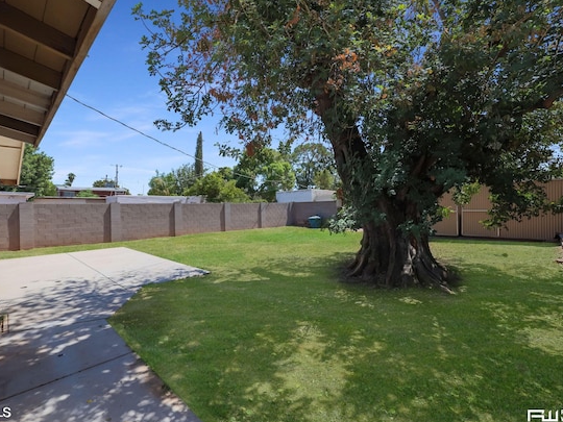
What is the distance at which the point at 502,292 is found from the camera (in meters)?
5.68

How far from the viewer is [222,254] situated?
1014 cm

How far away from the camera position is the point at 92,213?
41.7ft

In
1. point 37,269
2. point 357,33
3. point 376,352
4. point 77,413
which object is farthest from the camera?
point 37,269

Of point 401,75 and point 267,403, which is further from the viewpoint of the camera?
point 401,75

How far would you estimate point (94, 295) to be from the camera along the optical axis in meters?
5.48

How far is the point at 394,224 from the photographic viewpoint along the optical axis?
20.6 ft

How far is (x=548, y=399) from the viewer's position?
2626mm

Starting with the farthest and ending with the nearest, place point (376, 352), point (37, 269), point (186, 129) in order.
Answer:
1. point (37, 269)
2. point (186, 129)
3. point (376, 352)

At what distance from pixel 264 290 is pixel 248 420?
12.0 ft

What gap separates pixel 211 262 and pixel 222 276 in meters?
1.86

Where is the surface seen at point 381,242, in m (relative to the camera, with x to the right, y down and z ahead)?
(2.07, 0.65, 6.75)

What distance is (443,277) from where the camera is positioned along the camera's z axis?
6.43m

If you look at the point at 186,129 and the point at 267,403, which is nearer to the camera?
the point at 267,403

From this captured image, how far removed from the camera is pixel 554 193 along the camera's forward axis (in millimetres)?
11744

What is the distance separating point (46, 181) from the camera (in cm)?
3023

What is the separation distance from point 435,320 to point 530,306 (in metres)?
1.71

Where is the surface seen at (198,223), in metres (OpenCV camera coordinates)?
(-4.33, 0.65, 16.43)

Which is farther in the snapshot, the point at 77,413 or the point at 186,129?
the point at 186,129

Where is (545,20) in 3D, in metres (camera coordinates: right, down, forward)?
(3.10, -2.25, 3.87)

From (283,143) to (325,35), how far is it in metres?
2.94

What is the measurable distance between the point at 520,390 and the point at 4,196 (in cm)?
2399

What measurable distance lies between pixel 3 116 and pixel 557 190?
15513mm
